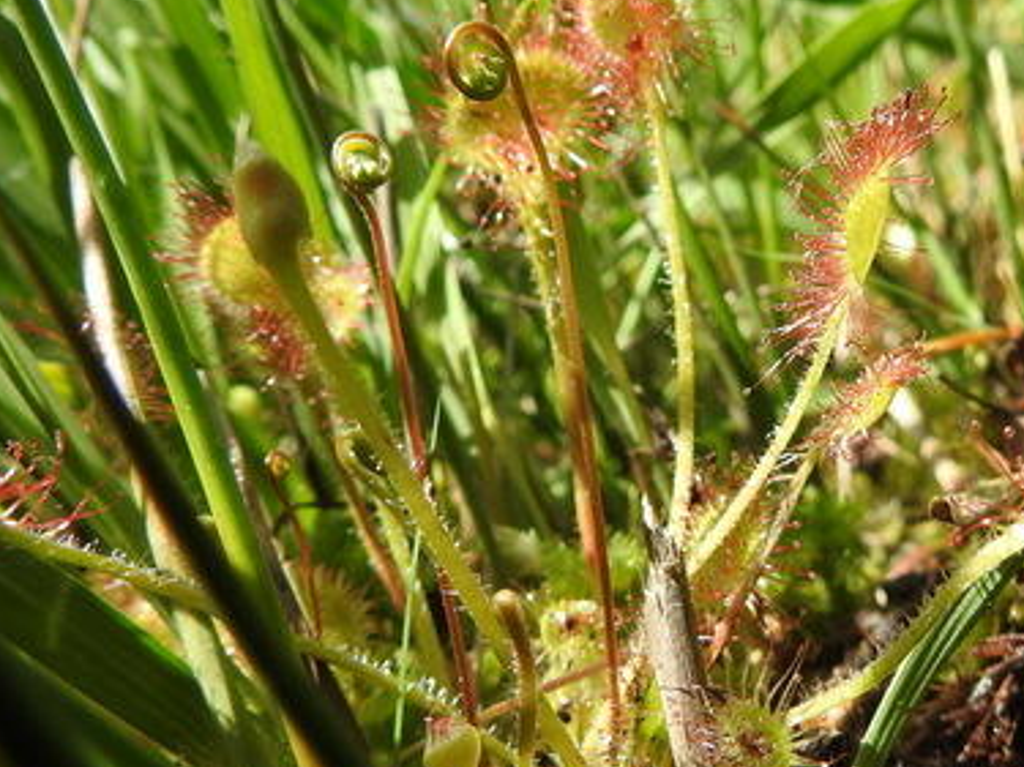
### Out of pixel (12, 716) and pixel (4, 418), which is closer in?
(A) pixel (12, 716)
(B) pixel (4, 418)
A

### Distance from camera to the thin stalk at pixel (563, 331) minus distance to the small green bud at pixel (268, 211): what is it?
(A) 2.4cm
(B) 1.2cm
A

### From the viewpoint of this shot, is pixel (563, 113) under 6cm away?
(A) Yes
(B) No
B

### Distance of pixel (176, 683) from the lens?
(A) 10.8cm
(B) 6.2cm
A

